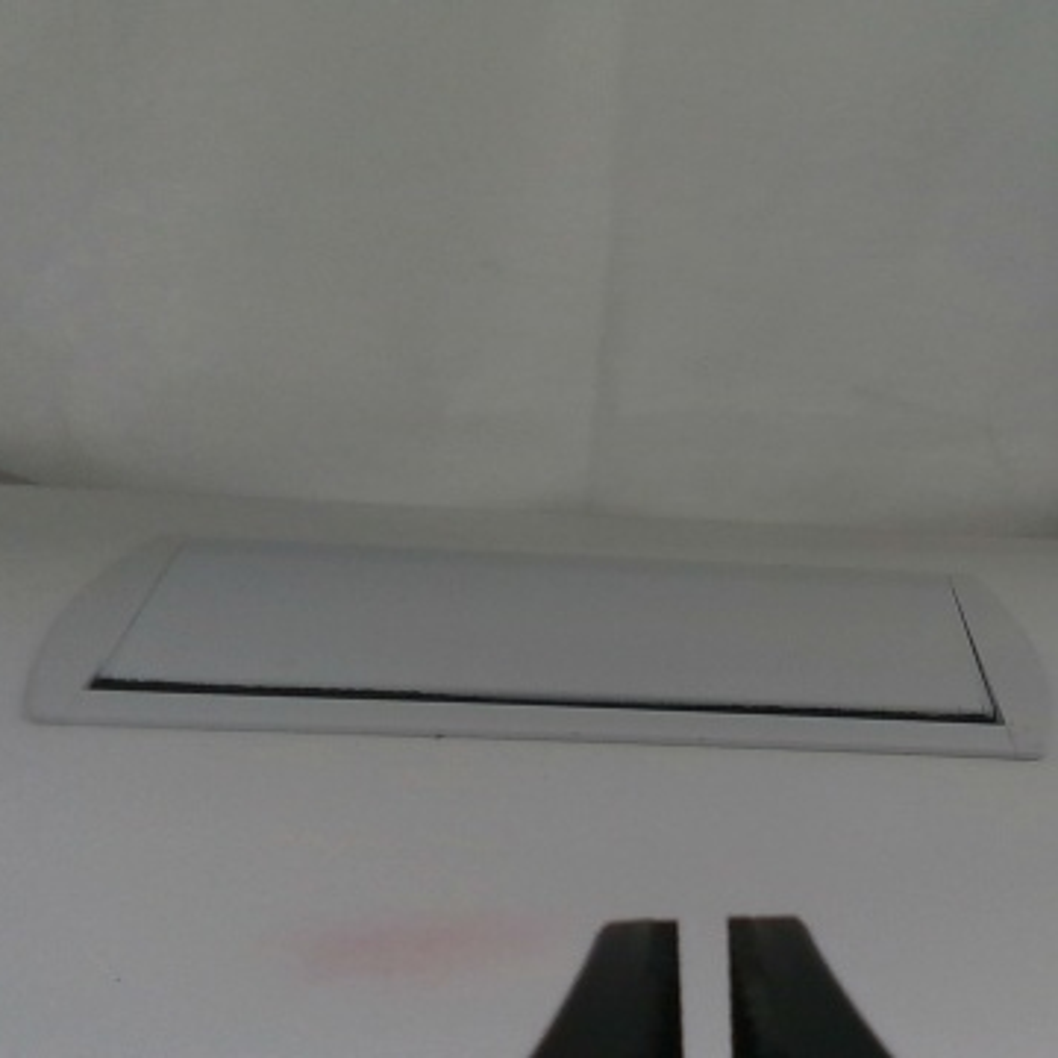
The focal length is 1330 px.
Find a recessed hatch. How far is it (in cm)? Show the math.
Position in the image: (233, 633)
Opposite edges: (56, 628), (1034, 662)
Size in pixels = sqrt((1034 - 56)^2 + (662 - 628)^2) = 979 px
Physical size: about 34.5 cm
Depth = focal length * physical size / size in pixels = 1330 * 34.5 / 979 = 46.9 cm
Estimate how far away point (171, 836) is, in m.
0.375
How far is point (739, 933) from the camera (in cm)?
10.7
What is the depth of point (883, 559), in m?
0.559
